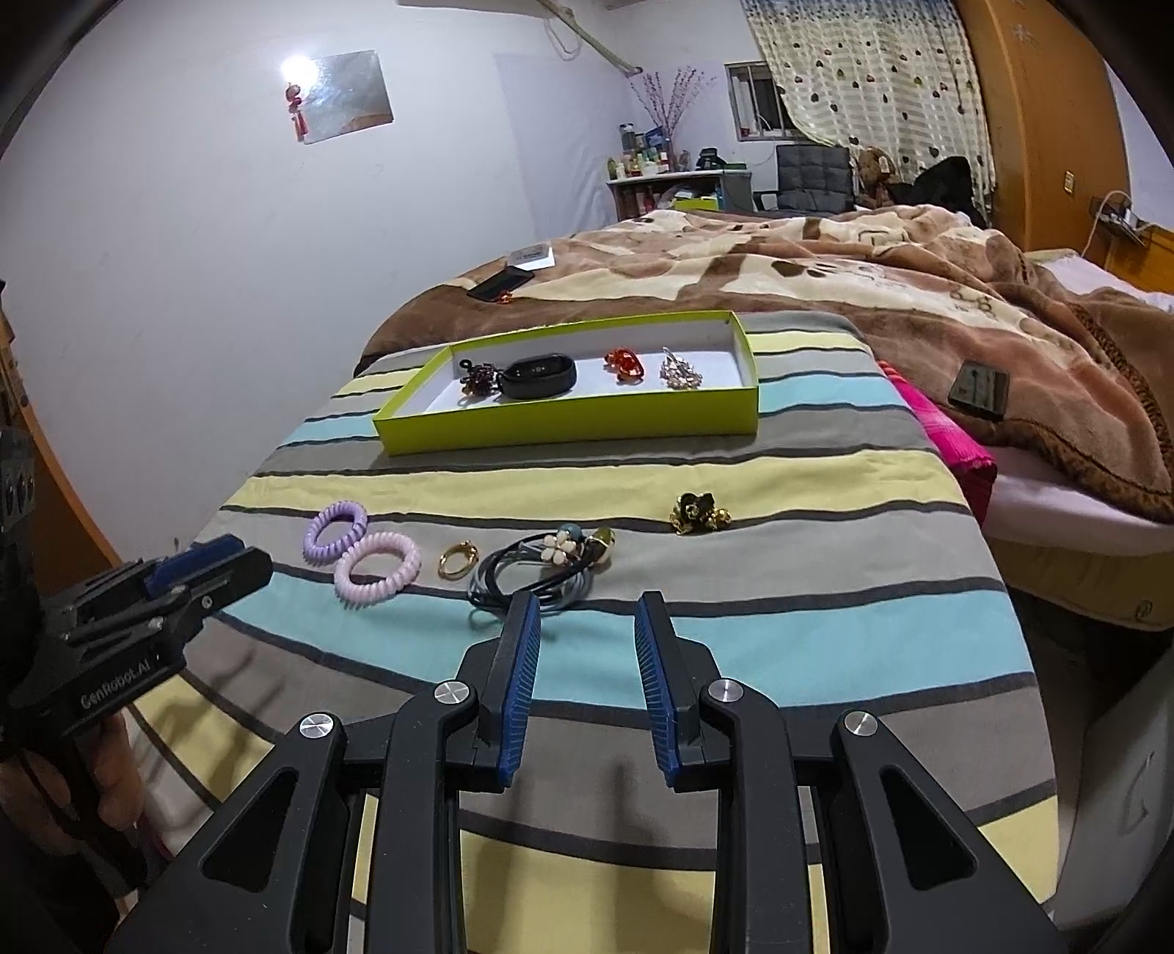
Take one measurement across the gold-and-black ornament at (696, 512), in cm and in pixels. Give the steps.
True span ~ 2.6 cm
Endpoints: (671, 515), (723, 509)
Span in pixels = sqrt((723 - 671)**2 + (515 - 509)**2) = 52 px
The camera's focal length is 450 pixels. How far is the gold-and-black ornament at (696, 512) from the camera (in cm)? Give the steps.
Depth = focal length * true span / span in pixels = 450 * 2.6 / 52 = 22.5 cm
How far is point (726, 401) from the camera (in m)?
0.255
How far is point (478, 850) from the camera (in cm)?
11.2
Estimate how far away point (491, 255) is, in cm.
181.8
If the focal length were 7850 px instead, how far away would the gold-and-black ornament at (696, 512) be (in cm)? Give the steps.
Depth = focal length * true span / span in pixels = 7850 * 2.6 / 52 = 392.5 cm
